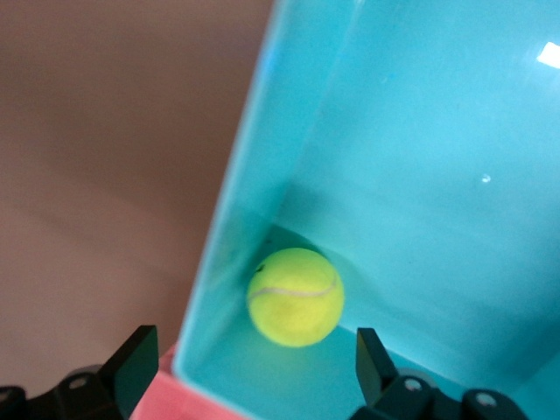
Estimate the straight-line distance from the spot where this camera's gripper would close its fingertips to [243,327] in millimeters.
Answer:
98

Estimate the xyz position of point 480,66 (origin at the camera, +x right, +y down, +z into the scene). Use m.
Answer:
(0.118, -0.086, 0.199)

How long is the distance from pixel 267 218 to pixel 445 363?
0.20 meters

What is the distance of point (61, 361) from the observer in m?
0.45

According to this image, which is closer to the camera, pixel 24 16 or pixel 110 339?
pixel 24 16

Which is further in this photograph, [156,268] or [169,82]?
[156,268]

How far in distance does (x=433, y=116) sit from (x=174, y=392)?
9.57 inches

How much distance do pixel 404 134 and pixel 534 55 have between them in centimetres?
7.9

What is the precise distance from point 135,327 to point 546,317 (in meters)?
0.39

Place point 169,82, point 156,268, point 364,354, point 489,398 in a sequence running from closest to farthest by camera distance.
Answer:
point 489,398
point 364,354
point 169,82
point 156,268

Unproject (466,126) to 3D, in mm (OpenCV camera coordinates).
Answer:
(117, -54, 213)

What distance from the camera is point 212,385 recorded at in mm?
210

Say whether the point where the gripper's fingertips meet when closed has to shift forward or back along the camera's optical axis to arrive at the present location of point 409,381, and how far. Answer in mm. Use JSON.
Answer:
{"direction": "back", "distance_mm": 59}

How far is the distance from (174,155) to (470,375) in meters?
0.31

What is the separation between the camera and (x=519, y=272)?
239 mm

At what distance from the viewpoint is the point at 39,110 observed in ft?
0.98

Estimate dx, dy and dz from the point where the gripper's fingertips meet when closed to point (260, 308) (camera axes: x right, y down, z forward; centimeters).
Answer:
(-0.5, 0.9, 7.5)

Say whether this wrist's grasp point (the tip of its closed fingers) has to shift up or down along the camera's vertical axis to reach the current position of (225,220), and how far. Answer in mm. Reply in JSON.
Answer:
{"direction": "up", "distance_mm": 55}

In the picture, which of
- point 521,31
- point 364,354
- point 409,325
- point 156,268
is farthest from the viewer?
point 156,268

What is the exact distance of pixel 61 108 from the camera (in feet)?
0.95

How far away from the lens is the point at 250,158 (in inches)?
6.15

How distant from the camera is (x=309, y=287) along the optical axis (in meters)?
0.24

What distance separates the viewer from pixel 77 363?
44.2 centimetres

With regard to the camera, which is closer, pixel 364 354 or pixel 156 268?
pixel 364 354

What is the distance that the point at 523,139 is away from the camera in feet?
0.68

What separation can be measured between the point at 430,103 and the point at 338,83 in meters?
0.06

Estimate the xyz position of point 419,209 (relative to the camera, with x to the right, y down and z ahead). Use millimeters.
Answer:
(99, -1, 243)
